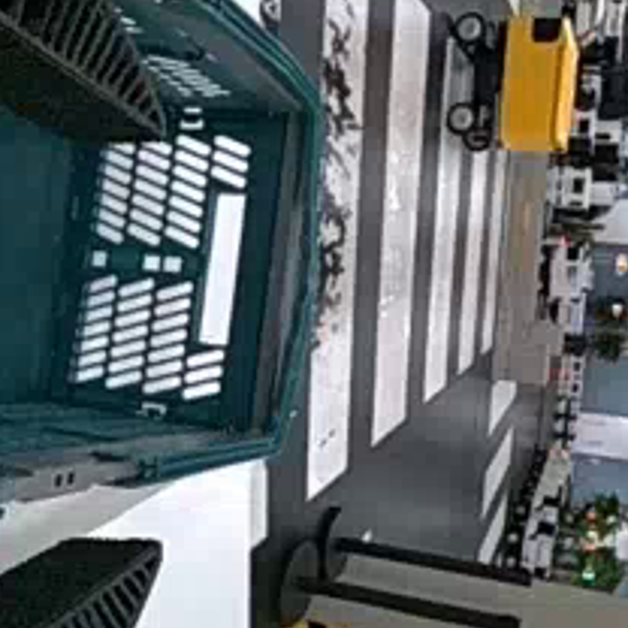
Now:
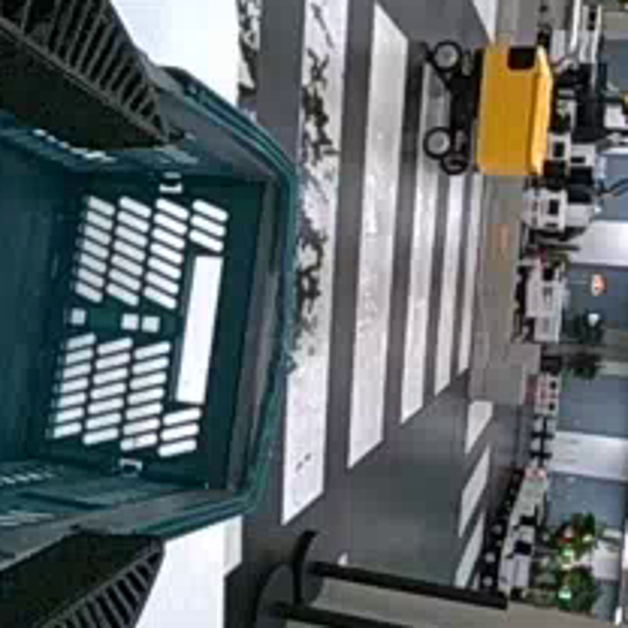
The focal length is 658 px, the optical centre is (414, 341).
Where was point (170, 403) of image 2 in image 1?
[193, 345]
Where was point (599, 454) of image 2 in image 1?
[624, 436]
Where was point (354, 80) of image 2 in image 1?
[376, 55]
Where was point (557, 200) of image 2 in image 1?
[581, 178]
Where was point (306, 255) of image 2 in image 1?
[329, 231]
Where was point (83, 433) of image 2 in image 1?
[106, 376]
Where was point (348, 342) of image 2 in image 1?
[372, 320]
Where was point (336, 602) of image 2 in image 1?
[361, 577]
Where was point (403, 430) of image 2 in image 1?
[426, 408]
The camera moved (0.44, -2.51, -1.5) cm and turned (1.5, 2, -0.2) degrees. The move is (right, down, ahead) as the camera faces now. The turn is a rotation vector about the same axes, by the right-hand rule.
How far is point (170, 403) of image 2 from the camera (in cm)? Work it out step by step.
Same point in image 1: (193, 345)
Lens distortion: small
Without the rotation = (193, 345) rotated by (-1.5, -2, 0.2) degrees = (167, 362)
Shift in y = 362 - 403 = -41 px
Pixels from centre = 362 - 341 = 21 px
Depth = (focal length * move down - pixels from centre * move ahead) / shift = (658 * (-2.51) - 21 * (-1.5)) / (-41) = (-1651.58 - (-31.5)) / (-41) = -1620.08 / (-41) = 39.5 cm
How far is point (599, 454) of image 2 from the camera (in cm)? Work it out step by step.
Same point in image 1: (624, 436)
Lens distortion: small
Without the rotation = (624, 436) rotated by (-1.5, -2, 0.2) degrees = (599, 453)
Shift in y = 453 - 454 = -1 px, too small to triangulate
Estimated depth ~ 1411.0 cm
